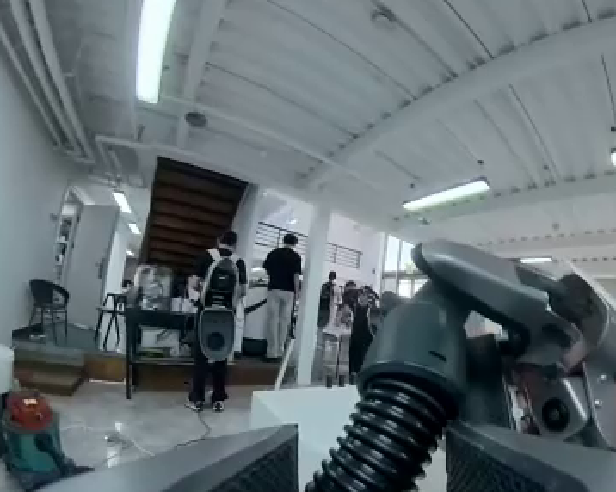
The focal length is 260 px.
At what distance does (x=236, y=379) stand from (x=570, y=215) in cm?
514.3

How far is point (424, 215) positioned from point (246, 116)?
2.963 m

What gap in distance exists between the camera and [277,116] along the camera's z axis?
2692 millimetres

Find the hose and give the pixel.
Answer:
(351, 491)

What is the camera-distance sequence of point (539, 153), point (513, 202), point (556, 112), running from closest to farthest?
1. point (556, 112)
2. point (539, 153)
3. point (513, 202)

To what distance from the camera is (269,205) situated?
4.432 m

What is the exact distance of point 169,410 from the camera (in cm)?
204.6

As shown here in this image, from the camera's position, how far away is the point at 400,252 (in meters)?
4.951

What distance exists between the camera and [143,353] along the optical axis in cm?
253.7

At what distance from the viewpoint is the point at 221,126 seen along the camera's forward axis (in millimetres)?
2994

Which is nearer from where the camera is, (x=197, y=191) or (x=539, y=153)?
(x=539, y=153)

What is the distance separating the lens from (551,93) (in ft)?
4.612

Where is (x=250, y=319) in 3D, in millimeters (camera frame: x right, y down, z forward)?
(-845, 1013, 3682)

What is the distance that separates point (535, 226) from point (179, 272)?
20.553 feet

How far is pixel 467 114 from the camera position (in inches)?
78.43

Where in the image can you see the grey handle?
(515, 310)

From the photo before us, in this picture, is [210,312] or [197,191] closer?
[210,312]

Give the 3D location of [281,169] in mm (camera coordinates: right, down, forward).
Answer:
(-382, -1057, 3717)

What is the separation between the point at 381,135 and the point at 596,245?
3983 mm
